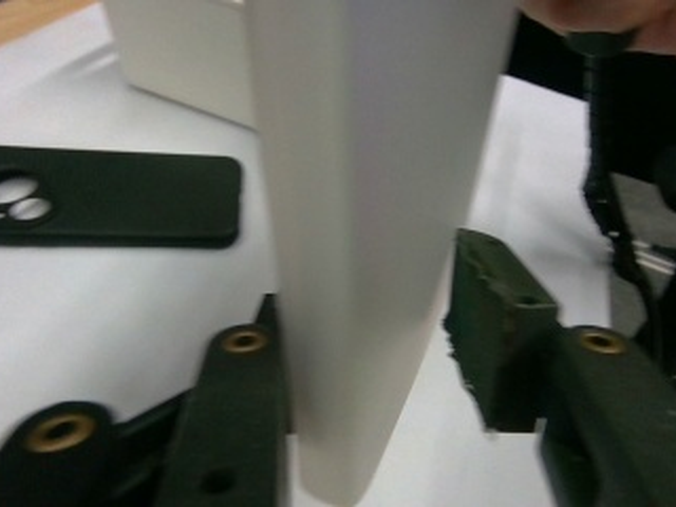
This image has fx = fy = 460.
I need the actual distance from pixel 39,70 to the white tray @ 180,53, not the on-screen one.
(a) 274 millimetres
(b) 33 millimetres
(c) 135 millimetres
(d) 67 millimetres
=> c
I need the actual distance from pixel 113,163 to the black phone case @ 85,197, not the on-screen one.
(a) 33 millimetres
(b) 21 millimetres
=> a
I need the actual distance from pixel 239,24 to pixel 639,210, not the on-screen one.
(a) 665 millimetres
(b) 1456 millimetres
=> b
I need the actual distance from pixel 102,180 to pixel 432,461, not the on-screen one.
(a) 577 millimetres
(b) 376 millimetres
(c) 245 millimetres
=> c
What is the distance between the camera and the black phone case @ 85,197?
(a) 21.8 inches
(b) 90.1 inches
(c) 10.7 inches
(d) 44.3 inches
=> c
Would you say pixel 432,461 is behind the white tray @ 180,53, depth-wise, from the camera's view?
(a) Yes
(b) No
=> b
